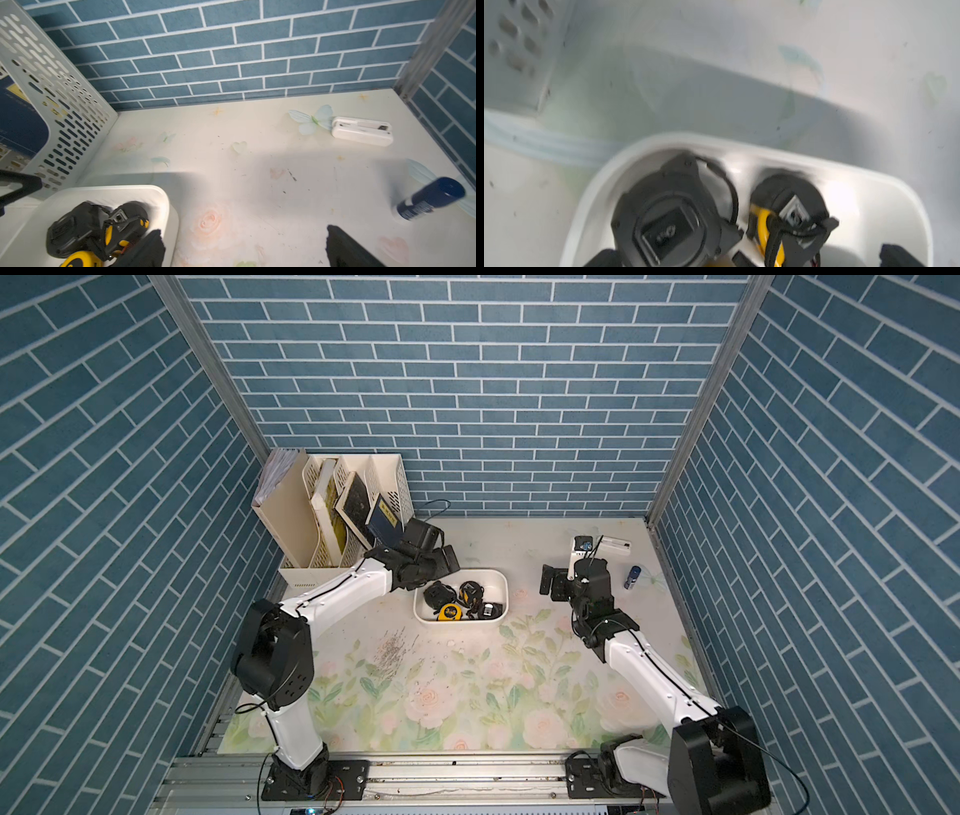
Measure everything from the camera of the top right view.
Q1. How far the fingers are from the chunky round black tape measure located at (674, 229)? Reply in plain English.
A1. Measured from the fingertips, the chunky round black tape measure located at (674, 229) is 9 cm away.

